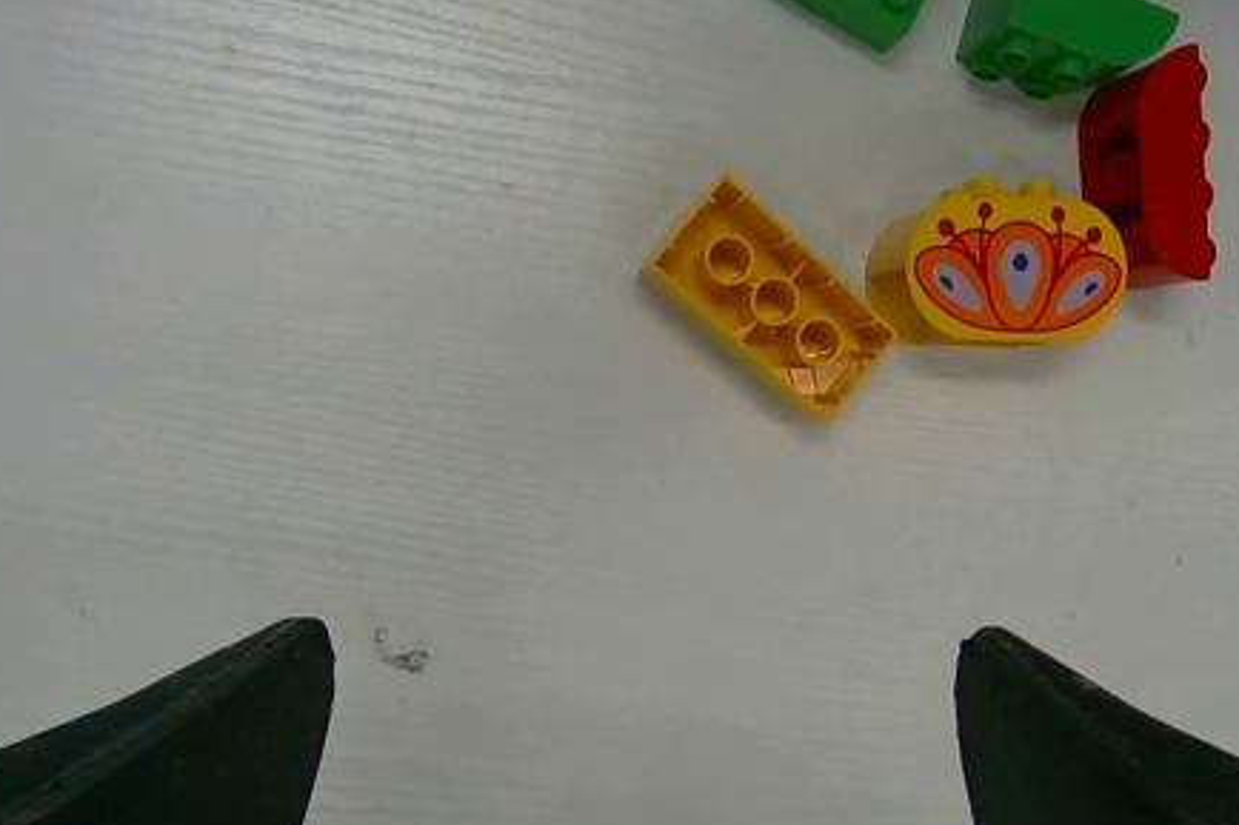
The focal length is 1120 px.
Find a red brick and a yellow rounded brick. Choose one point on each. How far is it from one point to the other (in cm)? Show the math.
Red brick: at (1151, 166), depth ≈ 29.5 cm
Yellow rounded brick: at (1012, 275), depth ≈ 29.0 cm
Difference in the image plane ≈ 5.0 cm
Depth difference = 29.5 - 29.0 = 0.5 cm
Distance = √(difference in the image plane² + depth difference²) = √(5.0² + 0.5²) = 5.0 cm
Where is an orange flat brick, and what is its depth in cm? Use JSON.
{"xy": [766, 324], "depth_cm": 28.8}
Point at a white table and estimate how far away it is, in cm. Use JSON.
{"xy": [175, 218], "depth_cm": 27.9}
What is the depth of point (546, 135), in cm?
29.4
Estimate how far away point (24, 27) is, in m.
0.268
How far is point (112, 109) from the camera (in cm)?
27.4
